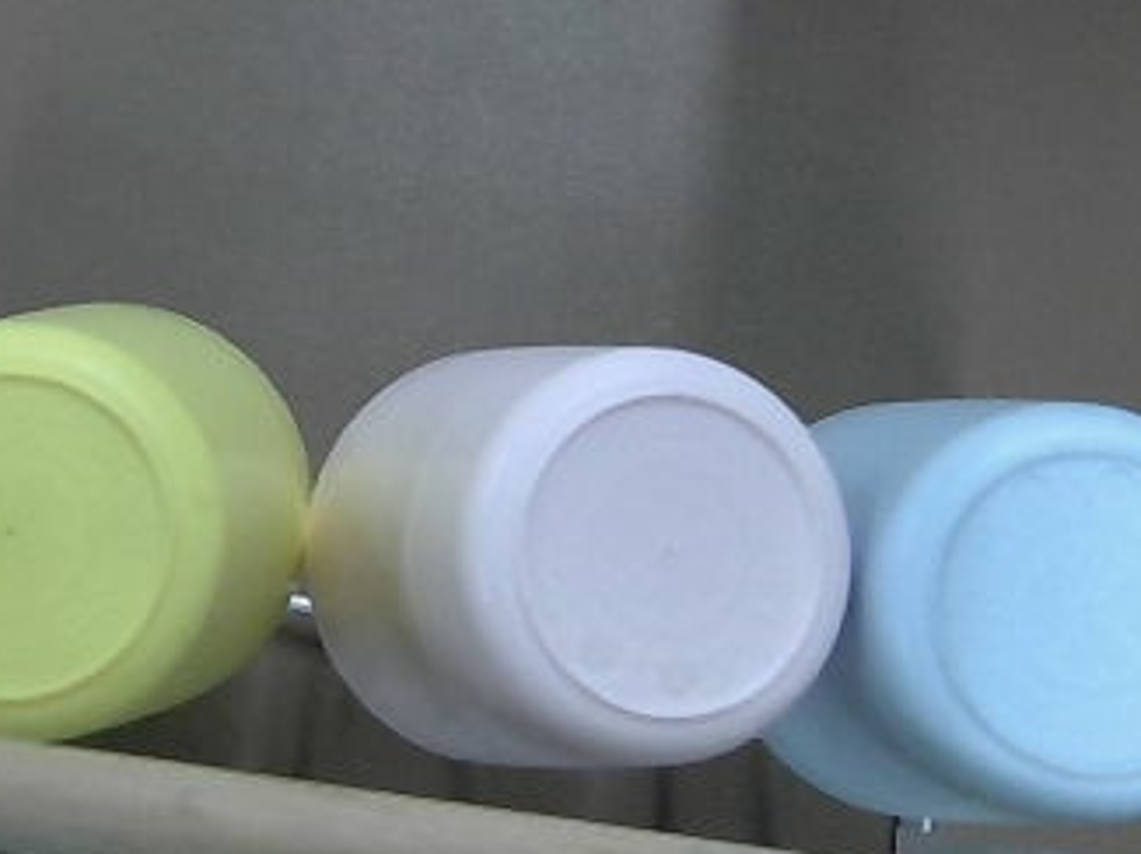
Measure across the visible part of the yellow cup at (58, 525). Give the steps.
True span ≈ 5.6 cm
Edge pixels: (17, 320), (98, 725)
Span in the image = √((98 − 17)² + (725 − 320)²) = 413 px
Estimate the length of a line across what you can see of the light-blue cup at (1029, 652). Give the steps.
True span ≈ 5.7 cm
Edge pixels: (1029, 404), (1029, 820)
Span in the image = 820 − 404 = 416 px
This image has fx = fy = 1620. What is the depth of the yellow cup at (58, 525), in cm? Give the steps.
Depth = focal length × true span ÷ span in the image = 1620 × 5.6 ÷ 413 = 22.0 cm
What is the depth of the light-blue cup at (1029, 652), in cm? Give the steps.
Depth = focal length × true span ÷ span in the image = 1620 × 5.7 ÷ 416 = 22.2 cm
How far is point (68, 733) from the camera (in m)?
0.218
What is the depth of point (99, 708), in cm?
21.7
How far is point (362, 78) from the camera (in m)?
0.404
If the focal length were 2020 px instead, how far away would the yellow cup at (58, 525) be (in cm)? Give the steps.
Depth = focal length × true span ÷ span in the image = 2020 × 5.6 ÷ 413 = 27.4 cm
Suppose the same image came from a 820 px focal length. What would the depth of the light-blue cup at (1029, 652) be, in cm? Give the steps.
Depth = focal length × true span ÷ span in the image = 820 × 5.7 ÷ 416 = 11.2 cm
